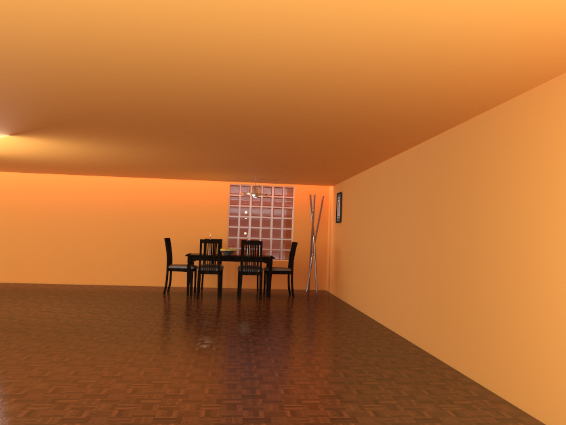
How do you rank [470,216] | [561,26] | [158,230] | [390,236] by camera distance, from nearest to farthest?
[561,26], [470,216], [390,236], [158,230]

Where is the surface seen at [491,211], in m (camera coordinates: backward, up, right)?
(-3.64, 0.00, 1.27)

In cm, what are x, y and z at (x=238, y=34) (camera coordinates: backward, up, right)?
(-250, 74, -18)

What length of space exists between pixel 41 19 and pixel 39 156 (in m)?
5.09

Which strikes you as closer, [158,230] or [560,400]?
[560,400]

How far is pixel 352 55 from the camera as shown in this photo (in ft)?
8.91

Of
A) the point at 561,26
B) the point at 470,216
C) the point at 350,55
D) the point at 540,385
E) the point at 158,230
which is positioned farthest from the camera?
the point at 158,230

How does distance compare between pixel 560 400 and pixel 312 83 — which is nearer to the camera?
pixel 560 400

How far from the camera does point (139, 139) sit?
549 centimetres

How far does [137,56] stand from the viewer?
2.89 meters

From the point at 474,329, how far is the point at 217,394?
1684mm

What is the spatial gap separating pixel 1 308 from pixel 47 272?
3183 mm

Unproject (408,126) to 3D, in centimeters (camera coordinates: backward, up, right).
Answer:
(-436, 63, 92)

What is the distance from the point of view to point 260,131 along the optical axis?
4844mm

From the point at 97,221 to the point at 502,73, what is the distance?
803cm

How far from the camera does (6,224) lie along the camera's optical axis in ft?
31.8

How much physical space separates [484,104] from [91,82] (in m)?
2.31

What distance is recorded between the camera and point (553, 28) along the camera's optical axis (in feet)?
7.45

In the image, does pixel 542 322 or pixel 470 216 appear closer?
pixel 542 322

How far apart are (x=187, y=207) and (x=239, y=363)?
19.7ft

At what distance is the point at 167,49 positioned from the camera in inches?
109

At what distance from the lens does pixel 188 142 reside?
558 centimetres

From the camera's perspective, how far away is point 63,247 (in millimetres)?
9734
